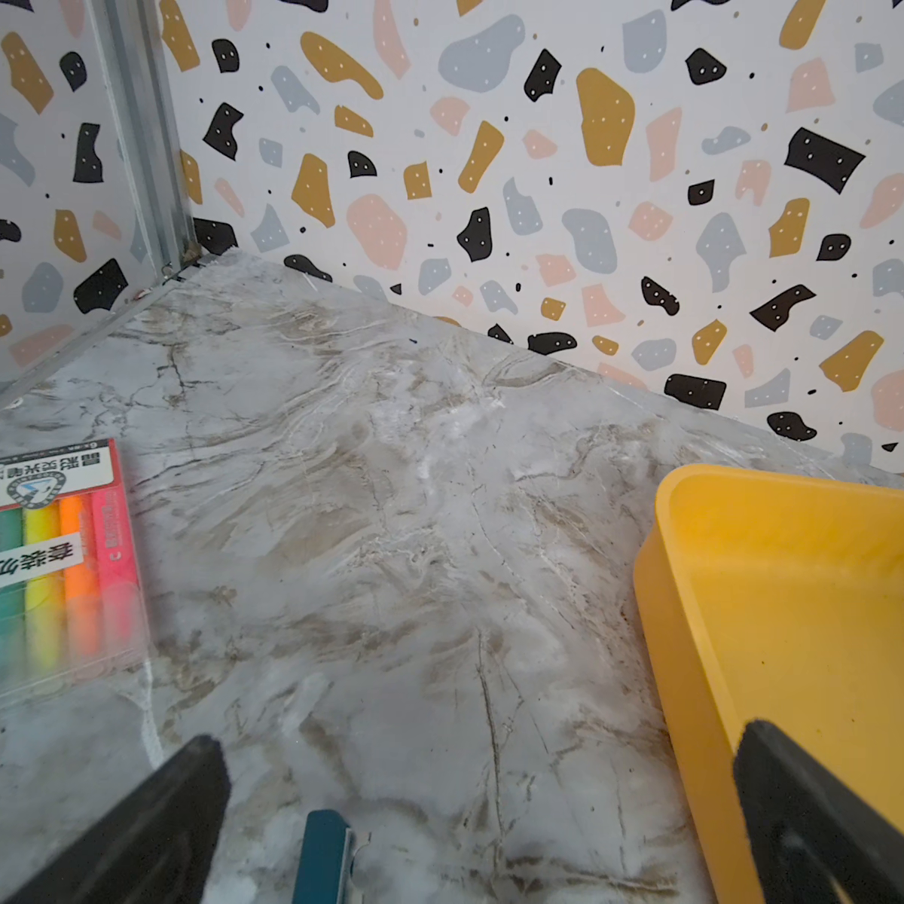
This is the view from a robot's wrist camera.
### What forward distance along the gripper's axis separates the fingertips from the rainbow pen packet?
~13.1 centimetres

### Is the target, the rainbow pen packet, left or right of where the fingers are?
left

